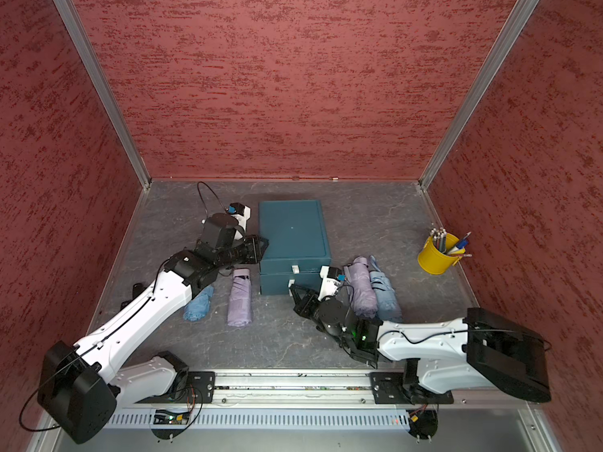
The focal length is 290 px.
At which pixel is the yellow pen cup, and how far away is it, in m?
(434, 261), 0.921 m
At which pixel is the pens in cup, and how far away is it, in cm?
(439, 235), 85.5 cm
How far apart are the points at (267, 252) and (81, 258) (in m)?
0.559
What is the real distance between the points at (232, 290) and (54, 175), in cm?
57.3
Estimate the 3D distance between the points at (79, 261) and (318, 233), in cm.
69.9
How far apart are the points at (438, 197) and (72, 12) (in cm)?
136.3
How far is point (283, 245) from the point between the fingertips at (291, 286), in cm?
12.4
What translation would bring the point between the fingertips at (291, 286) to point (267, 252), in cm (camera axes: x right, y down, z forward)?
-6.6, -10.1, -4.9
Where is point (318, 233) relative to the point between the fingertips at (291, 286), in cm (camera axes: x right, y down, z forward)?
7.4, -14.7, -0.4
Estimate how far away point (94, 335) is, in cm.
43.2
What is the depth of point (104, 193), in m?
0.979
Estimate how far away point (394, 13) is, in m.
0.783
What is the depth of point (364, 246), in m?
1.036
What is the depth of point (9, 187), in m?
0.621
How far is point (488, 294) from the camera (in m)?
0.911
